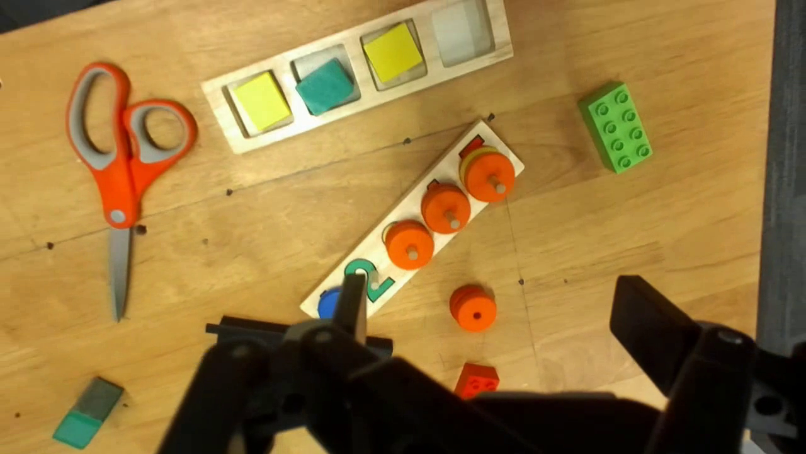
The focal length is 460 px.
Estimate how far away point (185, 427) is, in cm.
8.5
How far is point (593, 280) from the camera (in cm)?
42.9
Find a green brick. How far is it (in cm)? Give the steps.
Pixel: (616, 127)
Endpoints: (599, 88), (633, 166)
Size in pixels = √((633 − 599)² + (166 − 88)²) = 85 px
Actual size ≈ 6.7 cm
Distance = focal length × actual size ÷ size in pixels = 460 × 6.7 ÷ 85 = 36.3 cm
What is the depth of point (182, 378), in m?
0.424
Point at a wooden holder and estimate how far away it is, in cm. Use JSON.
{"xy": [412, 205], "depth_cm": 36.7}
